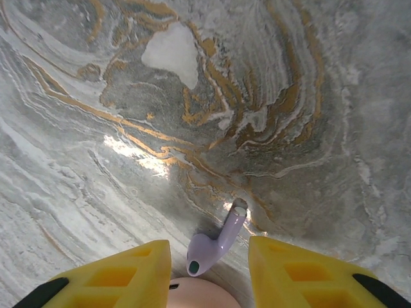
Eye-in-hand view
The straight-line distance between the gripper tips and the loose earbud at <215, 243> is 1.3 cm.
